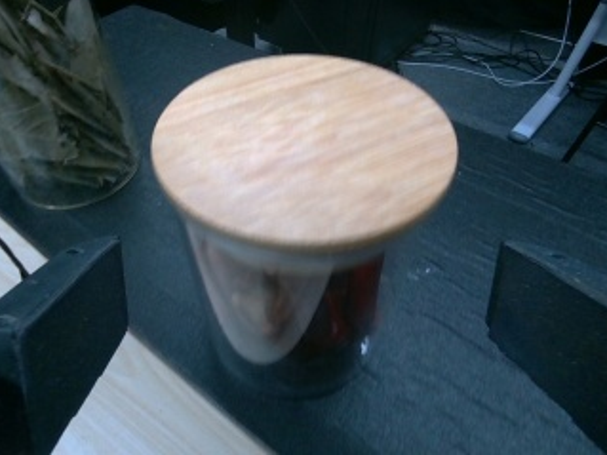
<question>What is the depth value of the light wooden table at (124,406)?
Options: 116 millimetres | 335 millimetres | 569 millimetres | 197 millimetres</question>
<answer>335 millimetres</answer>
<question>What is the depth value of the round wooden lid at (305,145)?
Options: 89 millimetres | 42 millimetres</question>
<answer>89 millimetres</answer>
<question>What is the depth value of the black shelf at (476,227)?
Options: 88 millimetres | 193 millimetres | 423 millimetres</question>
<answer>193 millimetres</answer>
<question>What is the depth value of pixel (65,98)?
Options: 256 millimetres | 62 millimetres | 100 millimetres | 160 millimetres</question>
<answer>160 millimetres</answer>
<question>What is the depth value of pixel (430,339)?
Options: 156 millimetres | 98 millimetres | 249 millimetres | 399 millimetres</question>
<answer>156 millimetres</answer>
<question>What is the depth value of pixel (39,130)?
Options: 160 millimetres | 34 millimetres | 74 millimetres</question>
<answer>160 millimetres</answer>
